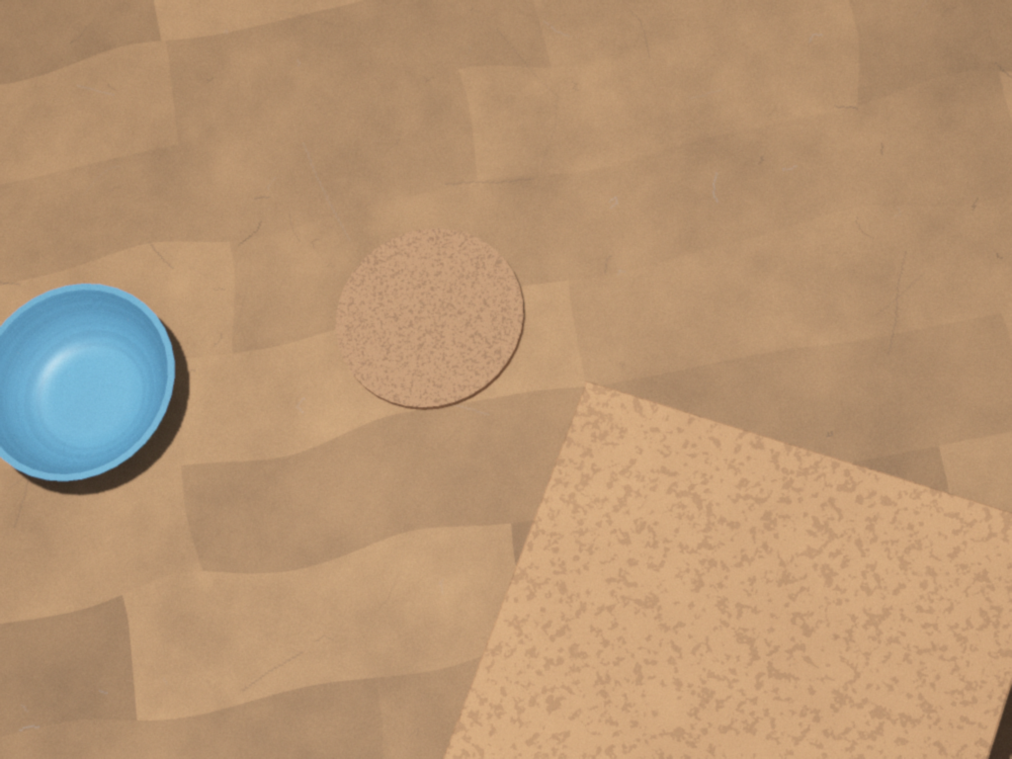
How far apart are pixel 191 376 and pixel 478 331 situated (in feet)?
0.44

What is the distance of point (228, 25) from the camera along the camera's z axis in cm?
100.1

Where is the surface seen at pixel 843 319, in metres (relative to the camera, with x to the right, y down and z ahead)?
(0.146, -0.026, 0.902)

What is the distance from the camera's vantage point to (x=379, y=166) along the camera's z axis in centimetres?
96.3

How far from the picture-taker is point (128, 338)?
3.103ft

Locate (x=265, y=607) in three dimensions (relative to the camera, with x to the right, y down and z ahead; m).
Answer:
(-0.104, 0.099, 0.902)

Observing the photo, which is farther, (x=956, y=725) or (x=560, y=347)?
(x=560, y=347)

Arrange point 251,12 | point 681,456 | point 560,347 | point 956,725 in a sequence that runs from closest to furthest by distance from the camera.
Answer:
point 956,725 → point 681,456 → point 560,347 → point 251,12

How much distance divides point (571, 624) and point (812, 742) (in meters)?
0.11

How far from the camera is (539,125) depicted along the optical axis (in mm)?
956

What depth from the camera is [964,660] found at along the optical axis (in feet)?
2.67

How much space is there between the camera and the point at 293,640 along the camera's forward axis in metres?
0.90

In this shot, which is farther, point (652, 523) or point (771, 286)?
point (771, 286)

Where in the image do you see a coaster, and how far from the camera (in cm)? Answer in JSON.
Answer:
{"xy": [430, 318], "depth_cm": 92.9}

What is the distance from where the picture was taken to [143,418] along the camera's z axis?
933 mm

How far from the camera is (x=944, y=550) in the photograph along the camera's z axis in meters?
0.83

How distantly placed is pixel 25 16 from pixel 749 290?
0.39 meters

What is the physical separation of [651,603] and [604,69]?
0.26m
